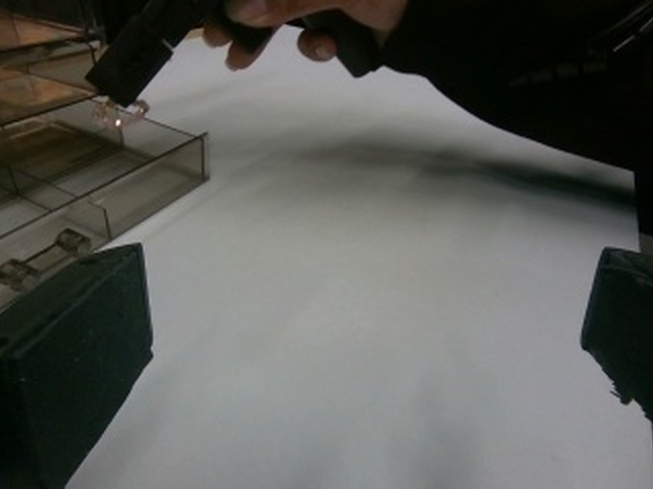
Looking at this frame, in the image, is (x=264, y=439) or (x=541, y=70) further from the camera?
(x=541, y=70)

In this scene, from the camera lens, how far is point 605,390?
0.568ft

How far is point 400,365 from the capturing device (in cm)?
17.3

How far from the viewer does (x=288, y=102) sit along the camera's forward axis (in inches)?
15.59

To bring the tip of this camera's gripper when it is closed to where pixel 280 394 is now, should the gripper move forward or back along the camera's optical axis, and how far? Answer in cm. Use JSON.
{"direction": "forward", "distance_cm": 4.5}

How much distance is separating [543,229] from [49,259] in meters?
0.26

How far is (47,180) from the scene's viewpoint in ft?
0.81

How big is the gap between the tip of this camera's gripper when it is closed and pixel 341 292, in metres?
0.09

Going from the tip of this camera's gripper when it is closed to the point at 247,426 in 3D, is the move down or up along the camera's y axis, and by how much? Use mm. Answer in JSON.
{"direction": "down", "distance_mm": 54}

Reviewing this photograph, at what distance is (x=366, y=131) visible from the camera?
36.2cm

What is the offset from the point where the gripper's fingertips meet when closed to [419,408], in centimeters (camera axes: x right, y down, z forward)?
(2.4, 5.2, 4.6)

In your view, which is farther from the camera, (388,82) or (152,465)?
(388,82)

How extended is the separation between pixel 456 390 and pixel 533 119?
0.20 metres

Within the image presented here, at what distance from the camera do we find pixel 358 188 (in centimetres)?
28.3

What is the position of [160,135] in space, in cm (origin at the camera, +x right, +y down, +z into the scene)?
(-10.1, -6.6, 26.6)

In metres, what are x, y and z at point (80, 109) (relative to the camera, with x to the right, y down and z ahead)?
(-0.151, -0.083, 0.268)

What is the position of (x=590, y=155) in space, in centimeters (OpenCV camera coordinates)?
(17.4, -5.8, 29.0)

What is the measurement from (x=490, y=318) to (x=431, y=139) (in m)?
0.20

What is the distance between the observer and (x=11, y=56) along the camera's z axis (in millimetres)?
214

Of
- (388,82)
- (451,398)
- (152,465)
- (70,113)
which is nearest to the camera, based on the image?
(152,465)

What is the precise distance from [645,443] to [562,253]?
0.373 ft

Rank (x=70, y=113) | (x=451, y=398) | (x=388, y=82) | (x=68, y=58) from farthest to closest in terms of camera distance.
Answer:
(x=388, y=82) > (x=70, y=113) > (x=68, y=58) > (x=451, y=398)

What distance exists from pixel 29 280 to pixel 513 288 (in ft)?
0.70

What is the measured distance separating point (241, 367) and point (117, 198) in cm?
10.5

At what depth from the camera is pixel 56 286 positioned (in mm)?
73

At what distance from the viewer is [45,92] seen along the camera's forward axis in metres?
0.23

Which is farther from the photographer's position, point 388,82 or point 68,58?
point 388,82
